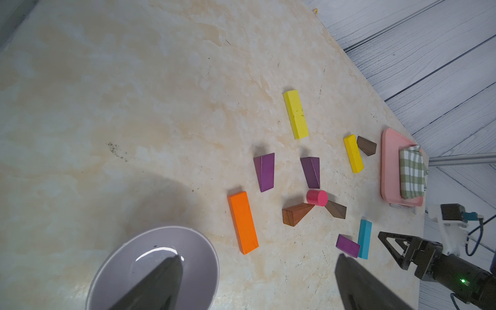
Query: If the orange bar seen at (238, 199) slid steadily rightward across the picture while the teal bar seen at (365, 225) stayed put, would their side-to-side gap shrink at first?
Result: Yes
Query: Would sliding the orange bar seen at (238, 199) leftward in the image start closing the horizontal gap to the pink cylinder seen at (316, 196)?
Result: No
